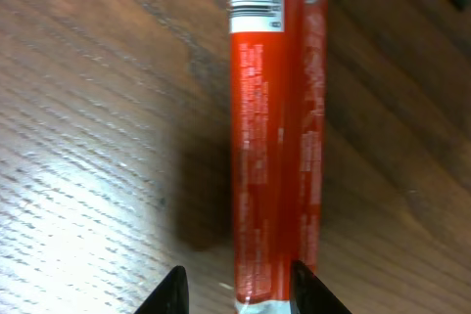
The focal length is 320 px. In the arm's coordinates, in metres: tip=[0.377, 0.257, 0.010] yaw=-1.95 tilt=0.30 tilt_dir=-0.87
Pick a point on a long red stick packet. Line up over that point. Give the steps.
Long red stick packet: at (276, 25)
Going straight down, the gripper lands at: (223, 265)
Gap right in the picture ≈ 0.013 m
Gap up in the picture ≈ 0.077 m
Picture right, in the arm's axes = (cos(yaw), sin(yaw)) = (cos(-1.95), sin(-1.95)) = (-0.370, -0.929)
Picture up, in the arm's axes = (-sin(yaw), cos(yaw)) = (0.929, -0.370)
Move = gap right * picture right + gap up * picture up = 0.013 * (-0.370, -0.929) + 0.077 * (0.929, -0.370) = (0.067, -0.041) m
New position = tip + move = (0.377, 0.257) + (0.067, -0.041) = (0.444, 0.216) m
Distance to move = sqrt(0.067^2 + (-0.041)^2) = 0.079 m
Already lined up (within 0.02 m)? 0.079 >= 0.02, so no
